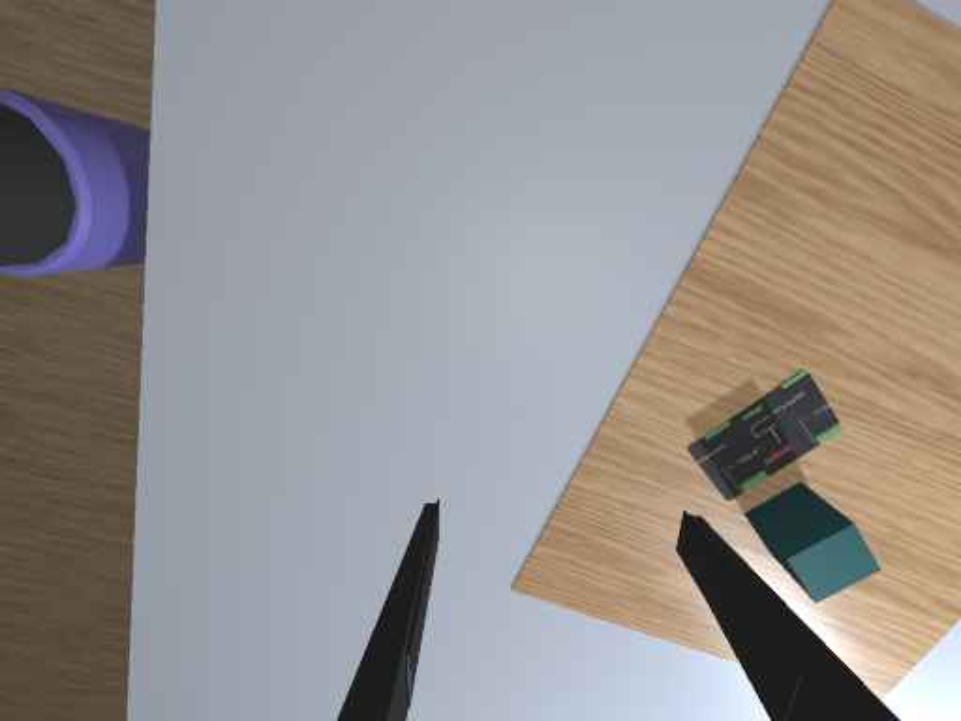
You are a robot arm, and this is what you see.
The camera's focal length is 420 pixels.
Work out how far left or right the block at (x=813, y=541) is from the claw. Measure in centimeters.
Answer:
right by 17.4cm
How far left or right should I steer the arm to line up with the surface at (x=622, y=288)? Measure in centimeters.
Answer:
right by 5.8cm
Give the along-axis distance from the fingertip plane to the block at (x=813, y=541). Measure in centimeters.
Answer:
~11.9cm
I need to center on the card at (x=766, y=436). Shift left or right?
Answer:
right
How far ahead of your fingertips is the card at (x=766, y=436), counting only the way the gripper faces? Measure in centimeters.
Answer:
~15.7cm
Relative to the gripper, is the surface at (x=359, y=192) on the left? Answer yes or no.
Answer:
yes
